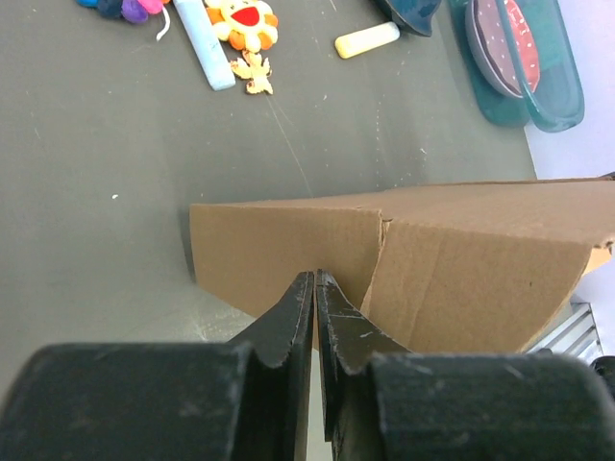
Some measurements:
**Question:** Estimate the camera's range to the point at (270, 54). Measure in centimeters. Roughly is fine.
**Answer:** I'd estimate 37 cm.

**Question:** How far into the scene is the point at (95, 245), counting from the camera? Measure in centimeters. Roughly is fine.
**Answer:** Maybe 25 cm.

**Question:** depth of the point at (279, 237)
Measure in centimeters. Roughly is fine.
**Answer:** The camera is 18 cm from the point at (279, 237).

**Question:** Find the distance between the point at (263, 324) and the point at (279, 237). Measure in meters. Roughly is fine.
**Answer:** Close to 0.09 m.

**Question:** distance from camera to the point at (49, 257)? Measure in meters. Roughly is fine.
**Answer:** The depth is 0.23 m.

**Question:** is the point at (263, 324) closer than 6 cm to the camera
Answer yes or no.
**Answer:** no

